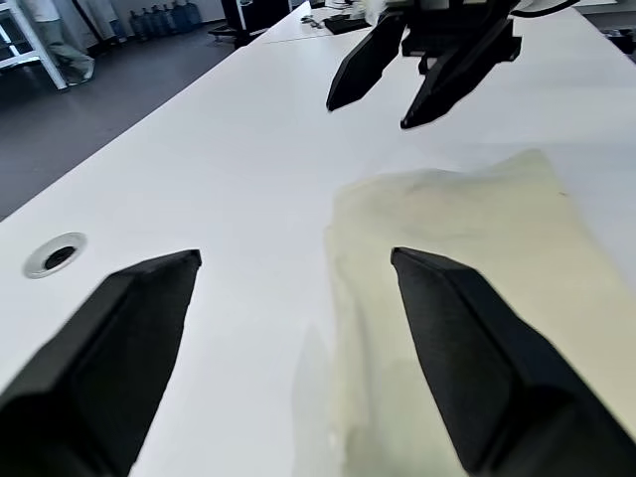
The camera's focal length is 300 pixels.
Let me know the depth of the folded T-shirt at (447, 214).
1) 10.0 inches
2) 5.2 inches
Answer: 1
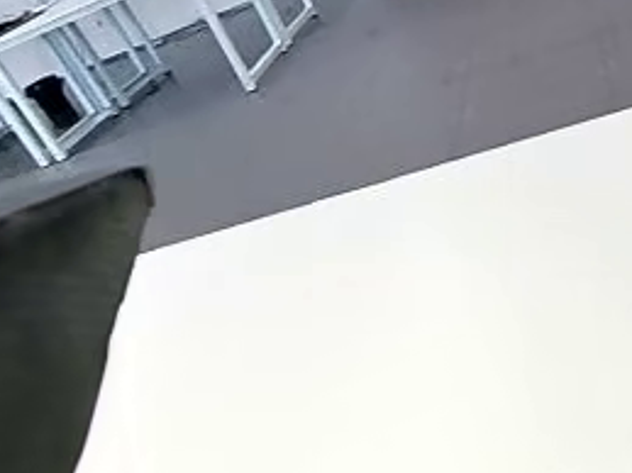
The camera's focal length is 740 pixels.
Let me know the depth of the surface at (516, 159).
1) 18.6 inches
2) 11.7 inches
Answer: 1
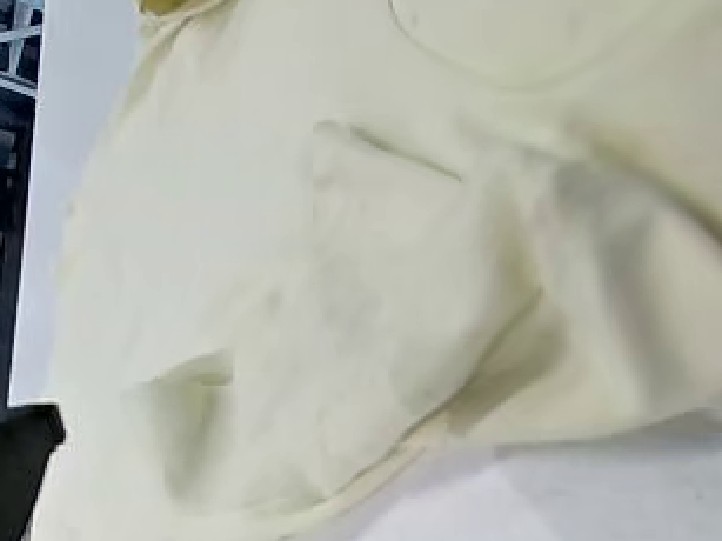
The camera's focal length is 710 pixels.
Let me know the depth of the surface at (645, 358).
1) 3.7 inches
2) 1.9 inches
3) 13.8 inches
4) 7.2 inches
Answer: 1
